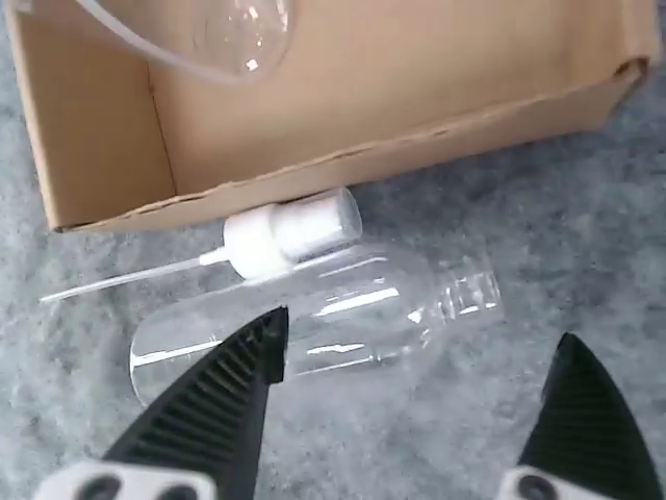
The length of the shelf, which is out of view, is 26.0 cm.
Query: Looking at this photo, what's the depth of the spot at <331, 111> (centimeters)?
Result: 15.5 cm
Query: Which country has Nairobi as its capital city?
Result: Kenya
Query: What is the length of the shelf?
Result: The shelf is 26.0 cm long.
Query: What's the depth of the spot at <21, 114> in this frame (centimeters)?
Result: 20.4 cm
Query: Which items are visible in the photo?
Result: The photo shows an open brown box with a clear object inside, a clear bottle, a white pump top with a thin tube, and two black gripper fingers on a mottled grey surface.
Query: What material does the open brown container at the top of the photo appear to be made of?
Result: It appears to be made of cardboard.
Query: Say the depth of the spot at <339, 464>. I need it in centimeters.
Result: 16.1 cm
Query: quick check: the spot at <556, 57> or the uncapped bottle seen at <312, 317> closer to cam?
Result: the spot at <556, 57>
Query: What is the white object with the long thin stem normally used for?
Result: It is normally used for drawing liquid out of a container and dispensing it.
